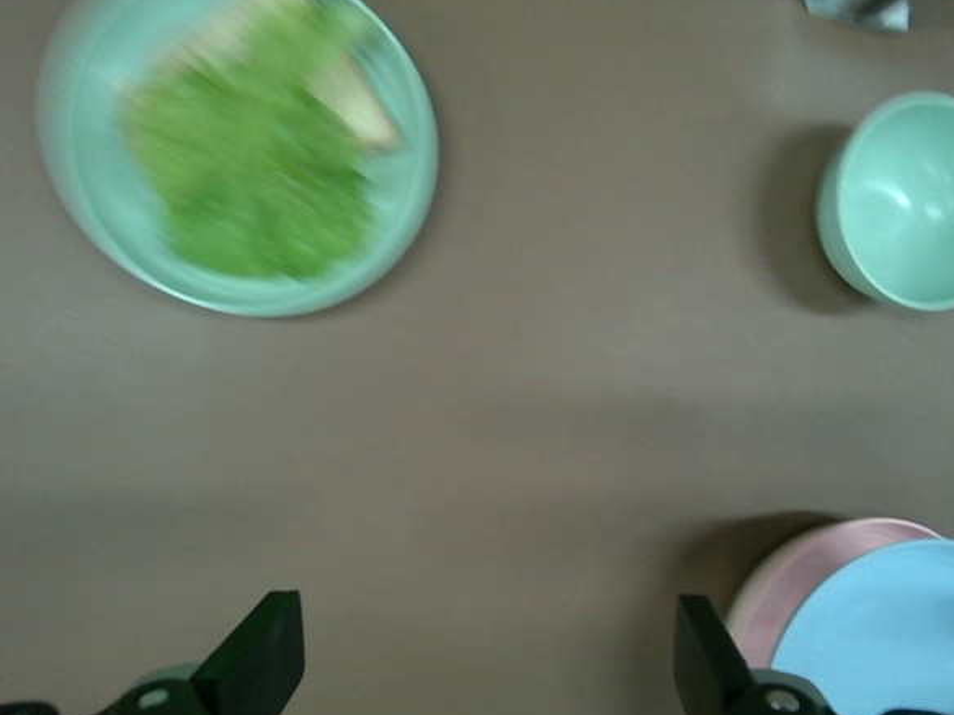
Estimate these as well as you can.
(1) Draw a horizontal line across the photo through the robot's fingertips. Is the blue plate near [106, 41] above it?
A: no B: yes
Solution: B
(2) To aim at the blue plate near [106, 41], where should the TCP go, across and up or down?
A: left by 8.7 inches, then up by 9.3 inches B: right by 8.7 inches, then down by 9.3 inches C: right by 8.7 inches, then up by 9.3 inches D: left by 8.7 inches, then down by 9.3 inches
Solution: A
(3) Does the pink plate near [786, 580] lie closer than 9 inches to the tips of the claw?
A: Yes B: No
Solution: B
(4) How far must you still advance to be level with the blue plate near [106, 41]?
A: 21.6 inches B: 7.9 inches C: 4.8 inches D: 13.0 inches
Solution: B
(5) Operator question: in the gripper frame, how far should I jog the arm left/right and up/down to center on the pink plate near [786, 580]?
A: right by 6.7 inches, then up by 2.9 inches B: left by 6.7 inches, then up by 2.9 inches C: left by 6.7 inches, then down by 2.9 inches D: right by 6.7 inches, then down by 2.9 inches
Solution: D
